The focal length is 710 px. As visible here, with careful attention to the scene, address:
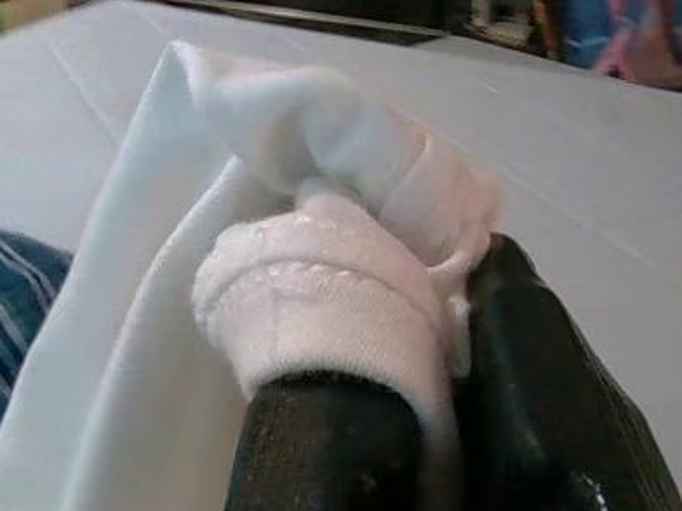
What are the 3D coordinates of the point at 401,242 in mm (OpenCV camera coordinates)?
(7, -2, 80)

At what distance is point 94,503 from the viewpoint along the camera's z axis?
3.59 inches

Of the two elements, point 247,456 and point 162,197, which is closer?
point 247,456

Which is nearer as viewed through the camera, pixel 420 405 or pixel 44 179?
pixel 420 405

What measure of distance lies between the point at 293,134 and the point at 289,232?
19mm

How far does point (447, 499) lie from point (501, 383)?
0.013 m

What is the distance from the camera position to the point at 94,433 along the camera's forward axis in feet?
0.301

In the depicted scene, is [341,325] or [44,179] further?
[44,179]

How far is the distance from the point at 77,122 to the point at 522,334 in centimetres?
50.3

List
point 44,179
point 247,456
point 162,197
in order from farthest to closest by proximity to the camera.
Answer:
point 44,179
point 162,197
point 247,456

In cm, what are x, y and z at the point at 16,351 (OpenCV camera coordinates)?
(-9.3, 2.8, 20.6)

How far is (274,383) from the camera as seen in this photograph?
61 millimetres

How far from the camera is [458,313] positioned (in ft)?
0.239

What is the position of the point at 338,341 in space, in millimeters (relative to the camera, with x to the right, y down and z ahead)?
(0, 7, 61)

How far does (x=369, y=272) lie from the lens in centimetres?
6.7

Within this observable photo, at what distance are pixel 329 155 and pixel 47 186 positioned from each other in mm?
388

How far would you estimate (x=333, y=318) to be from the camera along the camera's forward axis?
63 mm

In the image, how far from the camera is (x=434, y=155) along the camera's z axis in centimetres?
8.5

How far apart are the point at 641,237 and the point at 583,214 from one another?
0.123 feet

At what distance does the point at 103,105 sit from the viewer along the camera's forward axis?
0.546m

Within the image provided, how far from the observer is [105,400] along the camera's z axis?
0.299 ft

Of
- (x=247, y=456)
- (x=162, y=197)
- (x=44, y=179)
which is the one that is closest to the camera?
(x=247, y=456)
